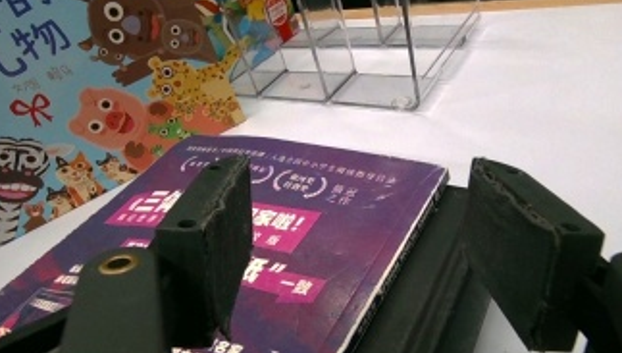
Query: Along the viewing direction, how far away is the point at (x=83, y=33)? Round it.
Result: roughly 29 centimetres
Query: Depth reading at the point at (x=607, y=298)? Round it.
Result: roughly 6 centimetres
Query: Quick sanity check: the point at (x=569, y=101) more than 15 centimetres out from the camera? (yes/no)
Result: yes
